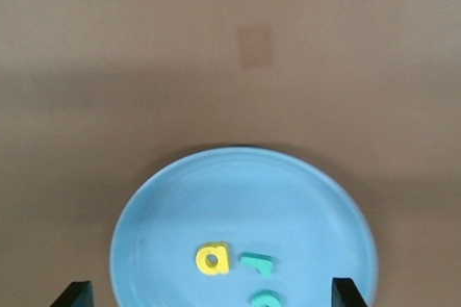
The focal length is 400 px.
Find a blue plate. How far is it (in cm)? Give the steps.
Position in the image: (231, 244)
Edges: (110, 264), (376, 264)
Size in the image = 376 − 110 = 266 px
True size ≈ 19.8 cm
Depth = focal length × true size ÷ size in the image = 400 × 19.8 ÷ 266 = 29.8 cm
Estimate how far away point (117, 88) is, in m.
0.299
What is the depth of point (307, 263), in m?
0.317
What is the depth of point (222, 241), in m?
0.317
